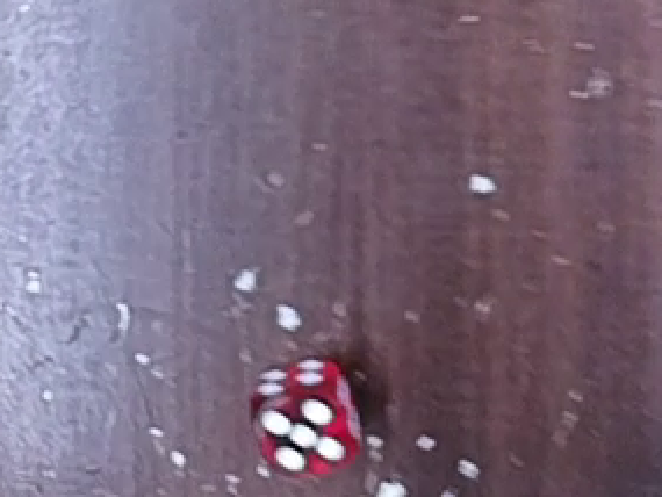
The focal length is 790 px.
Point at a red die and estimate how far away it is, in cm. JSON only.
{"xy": [305, 421], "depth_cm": 12.6}
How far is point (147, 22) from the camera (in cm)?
13.5
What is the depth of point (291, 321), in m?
0.139
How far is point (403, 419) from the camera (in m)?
0.141
